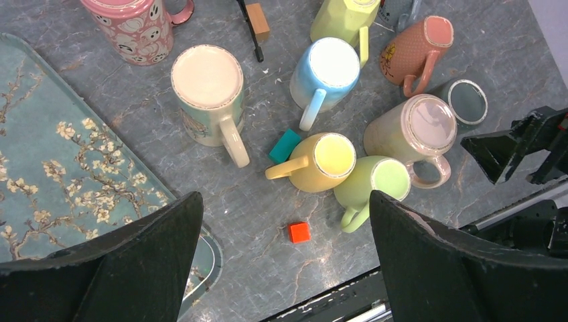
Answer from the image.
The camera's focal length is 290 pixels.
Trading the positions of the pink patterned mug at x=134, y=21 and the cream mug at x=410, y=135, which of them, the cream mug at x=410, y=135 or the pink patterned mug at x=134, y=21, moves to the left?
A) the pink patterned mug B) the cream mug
B
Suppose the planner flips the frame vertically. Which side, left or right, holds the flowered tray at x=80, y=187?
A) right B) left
B
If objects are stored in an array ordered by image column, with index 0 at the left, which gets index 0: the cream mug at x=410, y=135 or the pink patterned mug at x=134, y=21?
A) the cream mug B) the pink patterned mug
B
